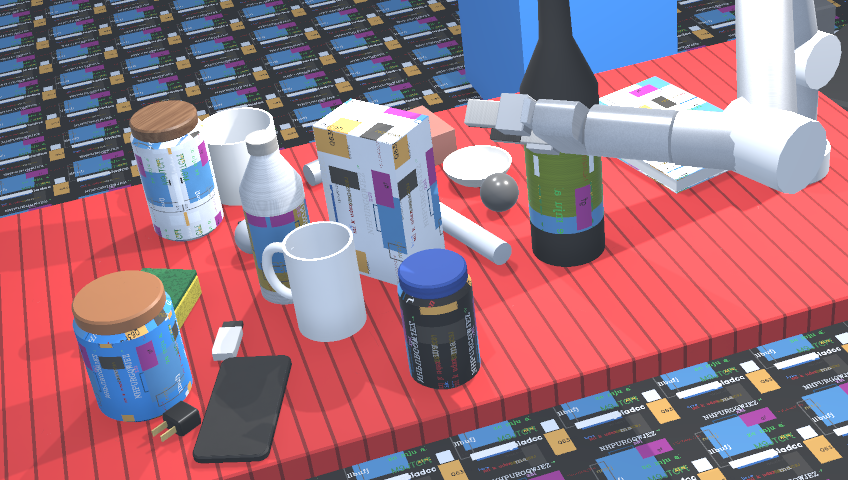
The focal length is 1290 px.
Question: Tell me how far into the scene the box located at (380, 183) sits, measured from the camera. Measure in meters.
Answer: 1.25

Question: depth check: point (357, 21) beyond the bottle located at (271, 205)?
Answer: Yes

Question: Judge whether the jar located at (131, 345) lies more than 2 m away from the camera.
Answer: No

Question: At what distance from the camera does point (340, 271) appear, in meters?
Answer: 1.22

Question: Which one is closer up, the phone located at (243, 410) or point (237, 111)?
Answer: phone located at (243, 410)

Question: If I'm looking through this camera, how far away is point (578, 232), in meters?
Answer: 1.29

